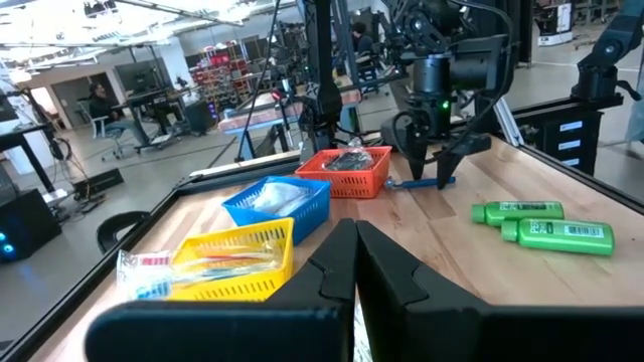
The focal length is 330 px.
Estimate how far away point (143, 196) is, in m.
3.28
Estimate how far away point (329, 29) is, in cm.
62.4
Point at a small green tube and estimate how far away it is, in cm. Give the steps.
Location: (565, 235)
Opposite edges: (557, 249), (559, 220)
Apparent span = √((559 − 557)² + (249 − 220)²) = 29 px
Physical span ≈ 3.2 cm
Depth = focal length × physical span / apparent span = 330 × 3.2 / 29 = 36.4 cm
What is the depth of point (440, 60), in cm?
45.4
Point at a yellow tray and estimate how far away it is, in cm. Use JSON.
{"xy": [252, 287], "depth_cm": 34.8}
